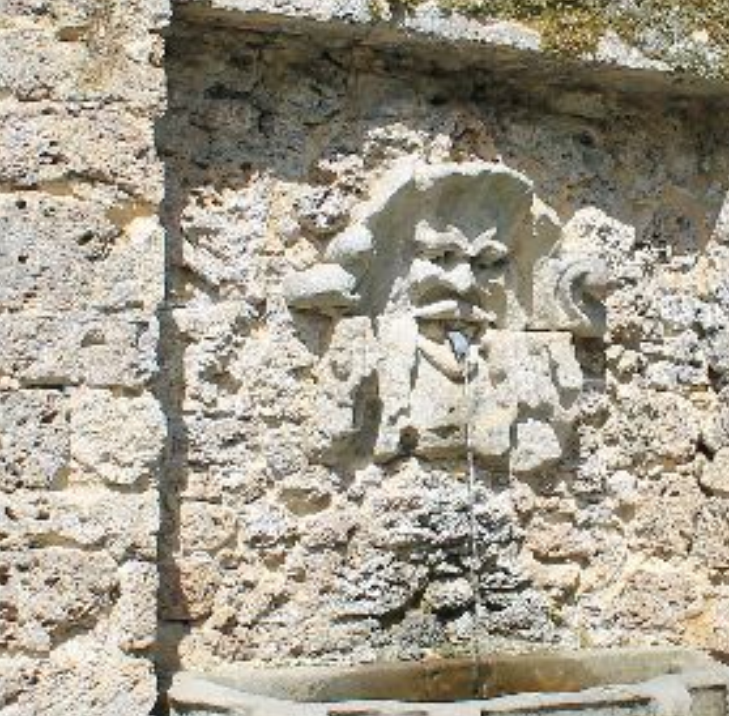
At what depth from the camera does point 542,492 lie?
5.76 m

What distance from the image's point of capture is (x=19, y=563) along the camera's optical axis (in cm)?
470

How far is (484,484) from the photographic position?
5638 mm

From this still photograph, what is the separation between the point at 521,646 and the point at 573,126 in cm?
167

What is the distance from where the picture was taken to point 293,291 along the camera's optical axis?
5.33 meters

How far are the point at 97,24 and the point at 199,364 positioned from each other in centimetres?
102

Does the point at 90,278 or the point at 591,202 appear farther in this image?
the point at 591,202

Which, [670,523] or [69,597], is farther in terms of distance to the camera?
[670,523]

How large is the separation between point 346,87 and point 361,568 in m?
1.45

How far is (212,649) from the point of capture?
523 cm

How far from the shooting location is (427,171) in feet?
17.9

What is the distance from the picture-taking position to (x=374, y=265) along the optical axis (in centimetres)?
549

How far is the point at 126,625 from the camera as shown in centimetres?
481

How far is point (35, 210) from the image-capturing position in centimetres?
474

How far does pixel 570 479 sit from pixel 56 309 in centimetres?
189

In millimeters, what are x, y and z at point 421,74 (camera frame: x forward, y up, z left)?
(5557, 880, -178)

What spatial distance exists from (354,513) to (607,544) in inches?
36.6

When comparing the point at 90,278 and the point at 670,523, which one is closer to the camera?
the point at 90,278

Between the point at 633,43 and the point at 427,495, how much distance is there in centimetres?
154

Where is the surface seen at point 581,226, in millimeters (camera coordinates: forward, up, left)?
(5805, 427, -702)

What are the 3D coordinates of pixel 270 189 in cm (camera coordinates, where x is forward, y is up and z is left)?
(535, 50, 28)
